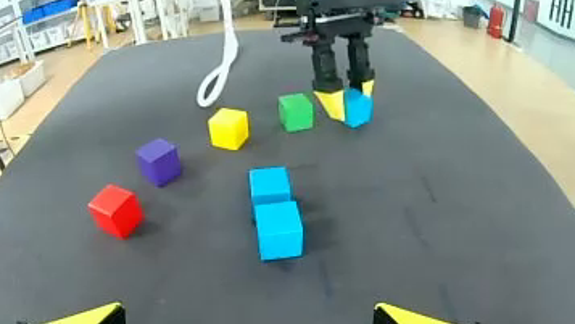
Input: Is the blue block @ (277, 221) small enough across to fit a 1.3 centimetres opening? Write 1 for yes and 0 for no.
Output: 0
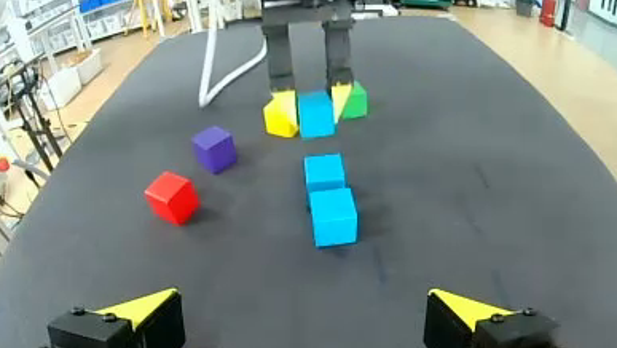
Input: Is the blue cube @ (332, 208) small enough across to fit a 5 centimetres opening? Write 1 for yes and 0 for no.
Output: 1
